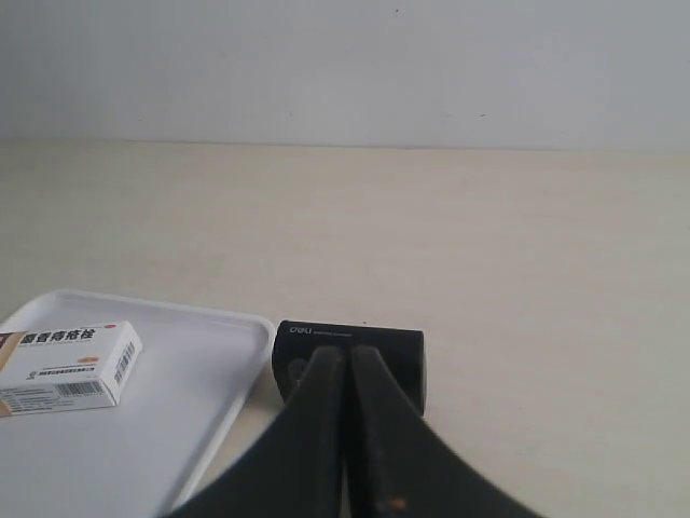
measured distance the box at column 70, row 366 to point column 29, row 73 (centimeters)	57.4
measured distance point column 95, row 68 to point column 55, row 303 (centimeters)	37.8
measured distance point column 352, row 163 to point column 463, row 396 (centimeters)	36.3
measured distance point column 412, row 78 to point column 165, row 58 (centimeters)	32.4
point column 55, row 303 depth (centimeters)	51.5
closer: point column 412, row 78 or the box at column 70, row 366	box at column 70, row 366
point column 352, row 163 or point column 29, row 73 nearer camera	point column 352, row 163
